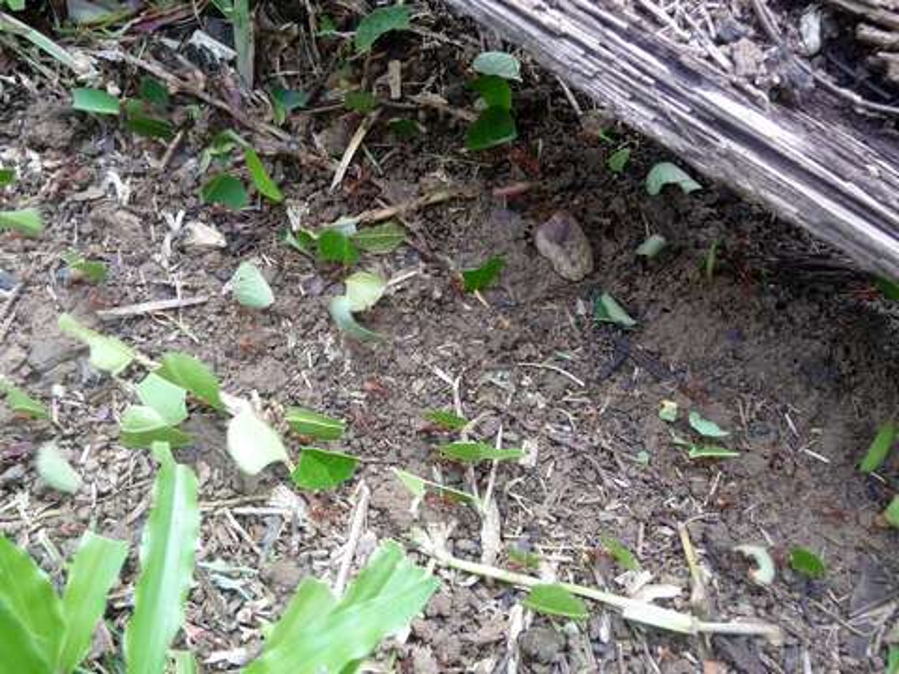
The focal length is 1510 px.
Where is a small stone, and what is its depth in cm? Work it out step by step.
Position in the image: (564, 246)
Opposite edges: (549, 219), (585, 276)
Size in the image = √((585 − 549)² + (276 − 219)²) = 67 px
Physical size ≈ 1.6 cm
Depth = focal length × physical size ÷ size in the image = 1510 × 1.6 ÷ 67 = 36.1 cm
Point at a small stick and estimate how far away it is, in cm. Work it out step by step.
Position in the image: (353, 538)
Opposite edges: (338, 596), (368, 485)
Size in the image = √((368 − 338)² + (596 − 485)²) = 115 px
Physical size ≈ 2.5 cm
Depth = focal length × physical size ÷ size in the image = 1510 × 2.5 ÷ 115 = 32.8 cm
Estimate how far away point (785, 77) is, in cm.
32.5
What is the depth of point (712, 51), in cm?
32.7
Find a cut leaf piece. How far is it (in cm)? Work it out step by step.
Position in the image: (478, 452)
Opposite edges: (441, 450), (523, 455)
Size in the image = √((523 − 441)² + (455 − 450)²) = 82 px
Physical size ≈ 1.8 cm
Depth = focal length × physical size ÷ size in the image = 1510 × 1.8 ÷ 82 = 33.1 cm
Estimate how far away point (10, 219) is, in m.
0.34
